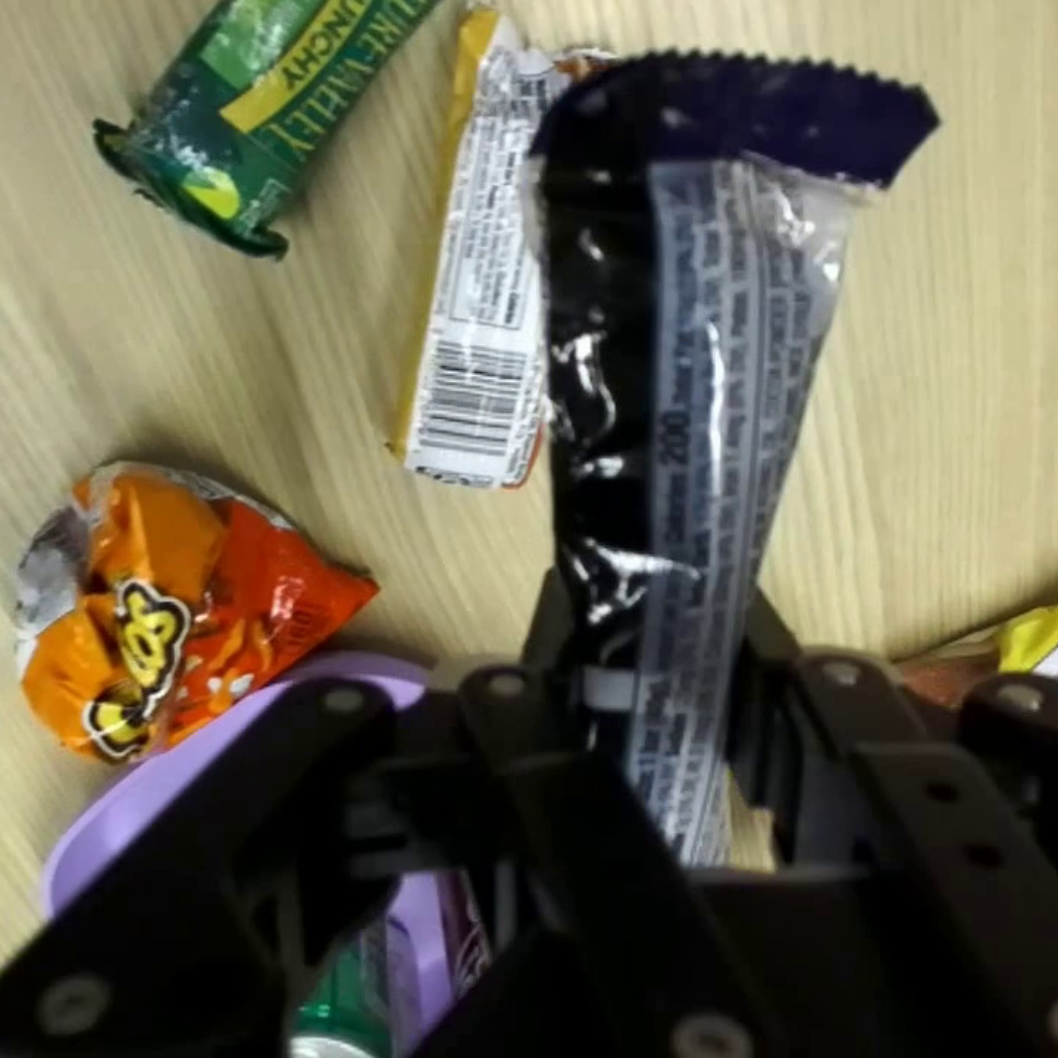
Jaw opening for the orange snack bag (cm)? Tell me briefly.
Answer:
About 8.7 cm across.
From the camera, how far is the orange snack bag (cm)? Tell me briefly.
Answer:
Maybe 28.4 cm.
